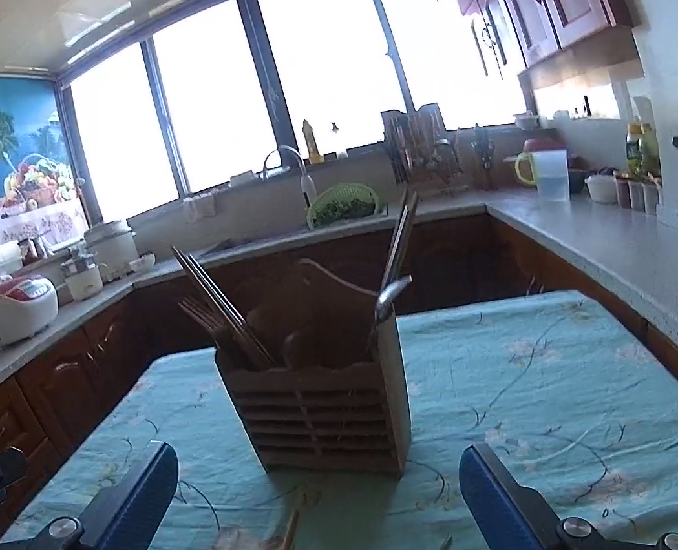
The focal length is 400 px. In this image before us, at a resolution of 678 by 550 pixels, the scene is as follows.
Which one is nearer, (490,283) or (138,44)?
(490,283)

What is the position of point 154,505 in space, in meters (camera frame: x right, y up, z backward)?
(-0.048, -0.059, -0.082)

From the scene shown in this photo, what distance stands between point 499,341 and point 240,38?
6.570 ft

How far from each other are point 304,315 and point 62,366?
43.74 inches

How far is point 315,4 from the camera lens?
5.595ft

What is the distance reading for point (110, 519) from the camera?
6.4 cm

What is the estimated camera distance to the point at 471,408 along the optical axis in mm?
363

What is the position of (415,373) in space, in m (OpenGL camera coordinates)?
(0.090, -0.114, -0.451)

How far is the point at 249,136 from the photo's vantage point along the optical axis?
6.316ft

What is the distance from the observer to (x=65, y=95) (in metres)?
1.873

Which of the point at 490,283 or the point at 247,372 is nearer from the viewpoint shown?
the point at 247,372

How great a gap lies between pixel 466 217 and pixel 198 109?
1507 mm

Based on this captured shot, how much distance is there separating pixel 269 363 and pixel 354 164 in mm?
1573

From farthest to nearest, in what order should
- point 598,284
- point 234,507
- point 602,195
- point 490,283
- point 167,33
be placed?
1. point 167,33
2. point 490,283
3. point 602,195
4. point 598,284
5. point 234,507

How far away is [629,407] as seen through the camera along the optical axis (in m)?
0.289

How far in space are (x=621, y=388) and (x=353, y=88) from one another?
5.954 ft

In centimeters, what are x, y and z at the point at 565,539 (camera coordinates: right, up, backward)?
(4.9, -5.3, -5.9)

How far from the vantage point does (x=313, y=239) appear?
4.344ft

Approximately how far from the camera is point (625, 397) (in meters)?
0.301

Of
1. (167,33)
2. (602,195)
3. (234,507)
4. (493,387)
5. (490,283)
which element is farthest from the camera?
(167,33)

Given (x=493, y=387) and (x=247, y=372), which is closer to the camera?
(x=247, y=372)

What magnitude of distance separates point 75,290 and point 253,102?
124.5 cm

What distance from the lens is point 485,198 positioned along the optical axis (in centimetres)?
131.7
